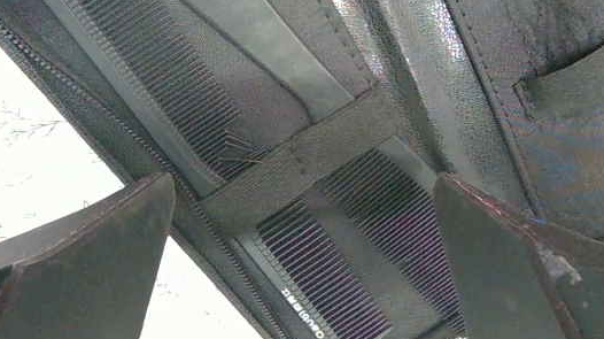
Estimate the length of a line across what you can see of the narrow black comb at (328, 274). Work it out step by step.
True span ≈ 2.4 cm
Opposite edges: (296, 298), (346, 262)
Span in pixels = √((346 - 296)² + (298 - 262)²) = 62 px
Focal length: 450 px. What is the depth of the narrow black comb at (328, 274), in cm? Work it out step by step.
Distance = focal length × true span / span in pixels = 450 × 2.4 / 62 = 17.4 cm
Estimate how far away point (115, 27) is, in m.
0.133
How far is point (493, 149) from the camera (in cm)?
17.0
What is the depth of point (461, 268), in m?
0.125
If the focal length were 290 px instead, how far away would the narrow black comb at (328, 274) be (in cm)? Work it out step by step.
Distance = focal length × true span / span in pixels = 290 × 2.4 / 62 = 11.2 cm
